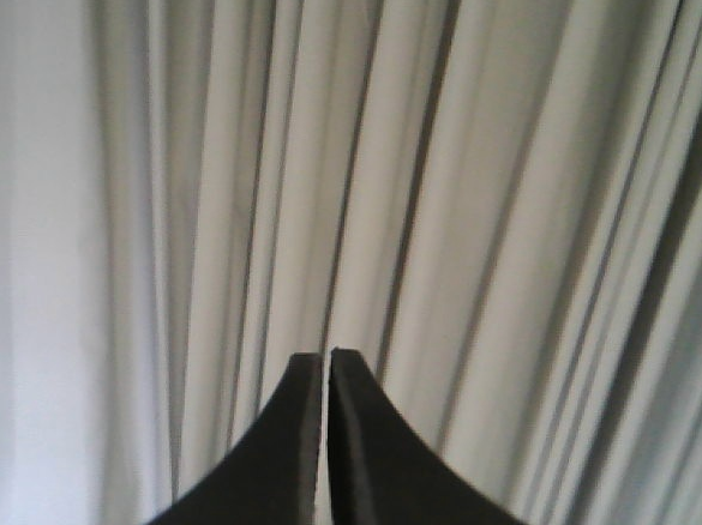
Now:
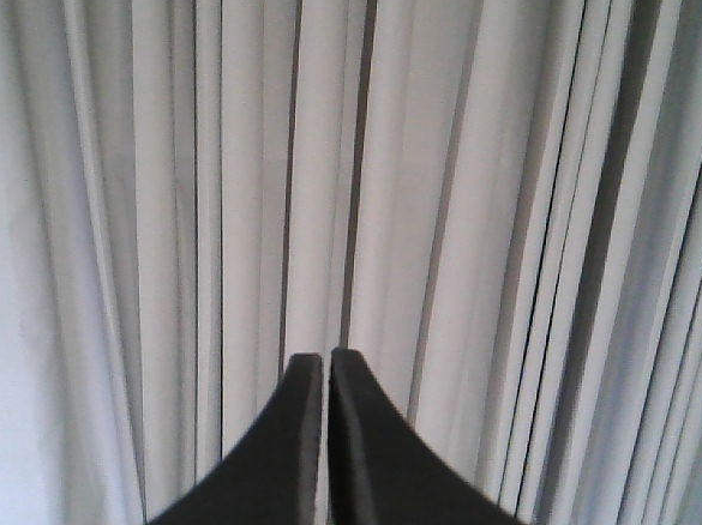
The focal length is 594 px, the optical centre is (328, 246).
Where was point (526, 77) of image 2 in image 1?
[591, 137]
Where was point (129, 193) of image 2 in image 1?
[190, 217]
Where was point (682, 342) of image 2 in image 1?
out of view
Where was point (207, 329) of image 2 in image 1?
[251, 352]
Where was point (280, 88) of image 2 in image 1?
[344, 129]
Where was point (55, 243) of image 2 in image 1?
[119, 261]
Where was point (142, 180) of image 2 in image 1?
[204, 208]
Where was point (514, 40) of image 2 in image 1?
[583, 100]
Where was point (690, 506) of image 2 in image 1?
out of view
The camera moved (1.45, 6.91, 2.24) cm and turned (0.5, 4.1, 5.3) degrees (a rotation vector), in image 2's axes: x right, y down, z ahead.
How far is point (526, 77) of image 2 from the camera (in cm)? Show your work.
Match in image 1: (591, 137)
Lens distortion: small
Corrected for the turn = (591, 137) rotated by (-0.5, -4.1, -5.3) degrees = (531, 124)
Parallax in y = 124 - 77 = 47 px
Pixels from centre = 124 - 246 = -122 px
Depth = (focal length * move down - pixels from centre * move ahead) / parallax = (594 * 6.91 - (-122) * 2.24) / 47 = (4104.54 - (-273.28)) / 47 = 4377.82 / 47 = 93.1 cm
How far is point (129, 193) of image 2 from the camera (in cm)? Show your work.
Match in image 1: (190, 217)
Lens distortion: small
Corrected for the turn = (190, 217) rotated by (-0.5, -4.1, -5.3) degrees = (143, 237)
Parallax in y = 237 - 193 = 44 px
Pixels from centre = 237 - 246 = -9 px
Depth = (focal length * move down - pixels from centre * move ahead) / parallax = (594 * 6.91 - (-9) * 2.24) / 44 = (4104.54 - (-20.16)) / 44 = 4124.7 / 44 = 93.7 cm
